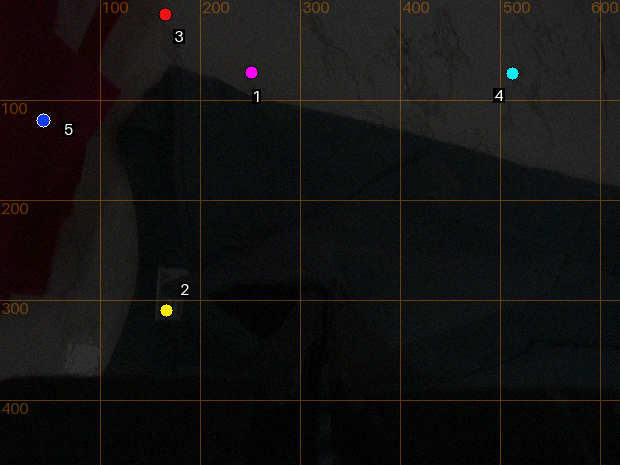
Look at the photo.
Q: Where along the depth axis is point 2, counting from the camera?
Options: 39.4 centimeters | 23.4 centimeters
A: 23.4 centimeters
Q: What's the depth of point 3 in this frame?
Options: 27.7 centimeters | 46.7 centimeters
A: 27.7 centimeters
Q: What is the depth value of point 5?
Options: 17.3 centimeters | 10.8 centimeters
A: 17.3 centimeters
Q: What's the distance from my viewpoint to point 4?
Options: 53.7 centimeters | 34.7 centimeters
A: 34.7 centimeters
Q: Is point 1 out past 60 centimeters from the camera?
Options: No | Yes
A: No
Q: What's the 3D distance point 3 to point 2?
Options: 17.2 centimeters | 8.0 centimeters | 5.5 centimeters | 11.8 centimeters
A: 17.2 centimeters
